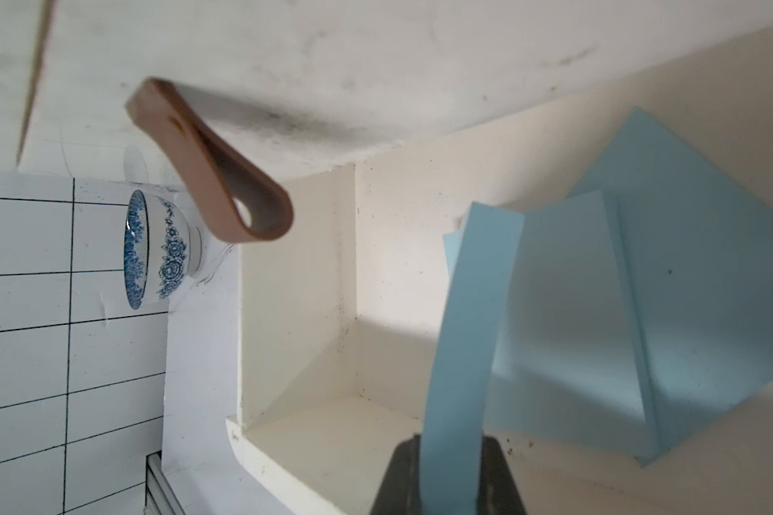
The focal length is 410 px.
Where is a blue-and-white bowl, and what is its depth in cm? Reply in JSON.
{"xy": [162, 243], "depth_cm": 41.6}
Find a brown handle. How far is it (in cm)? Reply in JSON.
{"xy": [219, 177], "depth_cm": 7.6}
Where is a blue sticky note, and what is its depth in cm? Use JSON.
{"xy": [743, 297], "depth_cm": 11.6}
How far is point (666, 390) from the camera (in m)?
0.128
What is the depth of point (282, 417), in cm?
20.9
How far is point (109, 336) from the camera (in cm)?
56.8
